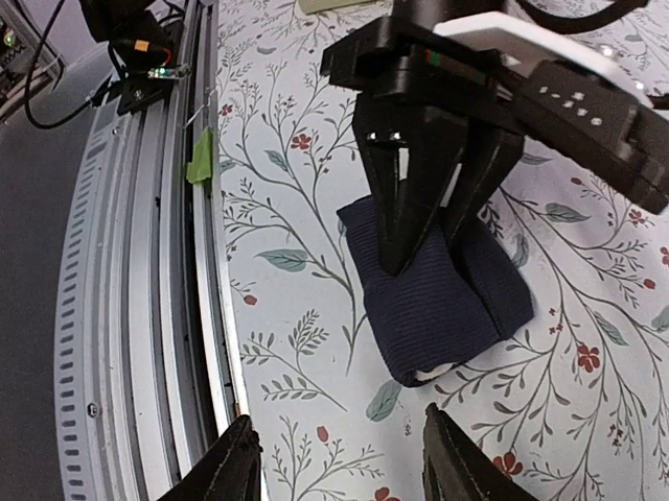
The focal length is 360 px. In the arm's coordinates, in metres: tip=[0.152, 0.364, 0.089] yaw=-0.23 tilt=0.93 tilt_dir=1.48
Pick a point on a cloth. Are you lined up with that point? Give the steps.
Cloth: pixel (437, 315)
Going straight down, the gripper lands at: (370, 424)
Offset right in the image ~ 0.035 m
Offset up in the image ~ 0.045 m
Image right, in the arm's axes = (cos(yaw), sin(yaw)) = (cos(-0.23), sin(-0.23)) = (0.974, -0.228)
Image up, in the arm's axes = (-sin(yaw), cos(yaw)) = (0.228, 0.974)
Move = offset right * image right + offset up * image up = 0.035 * (0.974, -0.228) + 0.045 * (0.228, 0.974) = (0.044, 0.036) m
New position = tip + move = (0.152, 0.364) + (0.044, 0.036) = (0.196, 0.400) m
Length of the move = sqrt(0.044**2 + 0.036**2) = 0.057 m
Lined up (within 0.02 m)? 0.057 >= 0.02, so no
